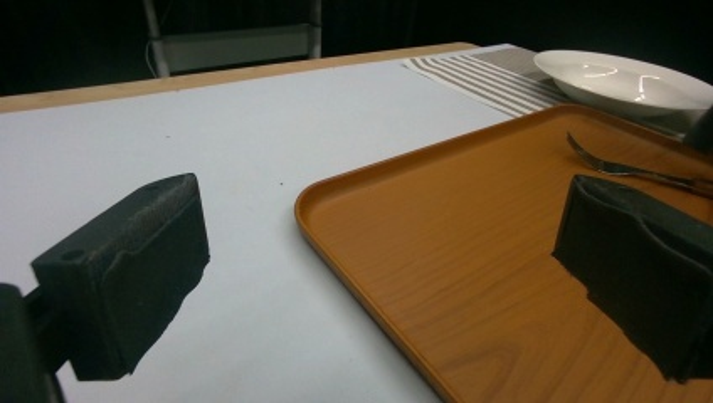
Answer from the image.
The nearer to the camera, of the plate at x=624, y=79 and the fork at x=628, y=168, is the fork.
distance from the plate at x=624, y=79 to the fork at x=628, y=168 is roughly two hundred twenty-eight millimetres
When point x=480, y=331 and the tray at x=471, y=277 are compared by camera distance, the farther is the tray at x=471, y=277.
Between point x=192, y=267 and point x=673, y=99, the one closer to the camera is point x=192, y=267.
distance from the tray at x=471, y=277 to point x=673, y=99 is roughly four hundred eighteen millimetres
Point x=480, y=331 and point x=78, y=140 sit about three hundred twenty-six millimetres from each other.
